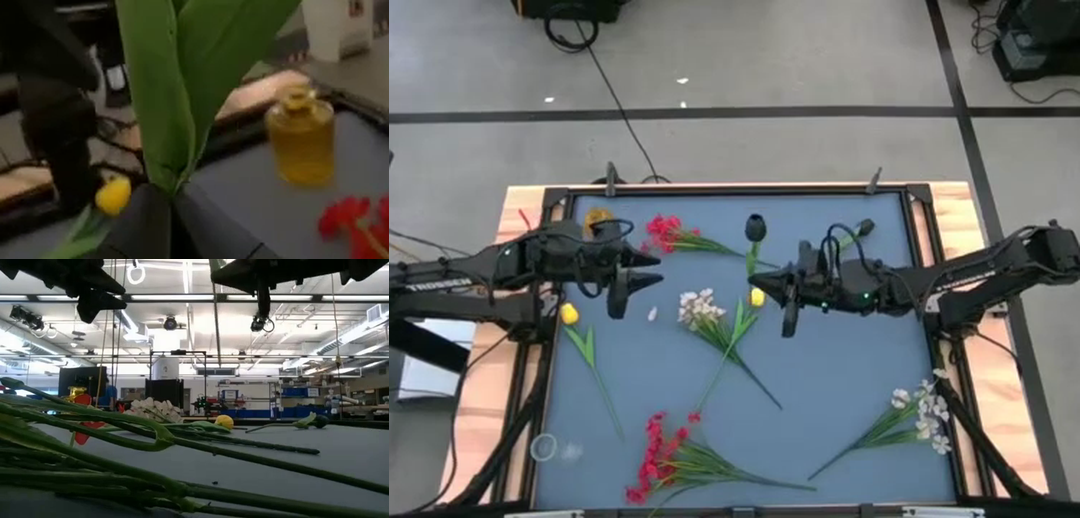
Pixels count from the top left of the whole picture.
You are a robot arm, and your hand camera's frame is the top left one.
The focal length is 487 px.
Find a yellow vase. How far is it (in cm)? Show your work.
Location: (300, 139)
Edges: (300, 85), (300, 185)
Size in the image = 185 - 85 = 100 px
Real size ≈ 10.9 cm
Distance from the camera = focal length · real size / size in the image = 487 · 10.9 / 100 = 53.1 cm
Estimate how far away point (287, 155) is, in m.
0.527
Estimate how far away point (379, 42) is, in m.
2.937
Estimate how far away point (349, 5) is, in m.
2.701
